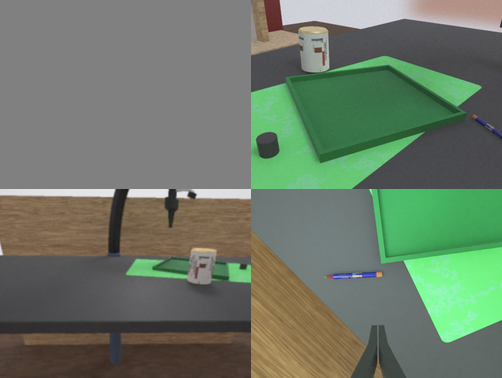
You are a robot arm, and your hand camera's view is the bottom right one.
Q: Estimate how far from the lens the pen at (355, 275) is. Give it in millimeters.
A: Roughly 319 mm.
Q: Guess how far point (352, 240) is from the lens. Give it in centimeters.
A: Roughly 31.0 cm.
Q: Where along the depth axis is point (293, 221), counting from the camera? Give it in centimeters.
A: Roughly 30.0 cm.
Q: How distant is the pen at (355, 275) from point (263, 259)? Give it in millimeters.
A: Roughly 437 mm.
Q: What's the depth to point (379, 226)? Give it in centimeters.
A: Roughly 28.7 cm.
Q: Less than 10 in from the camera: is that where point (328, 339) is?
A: No.
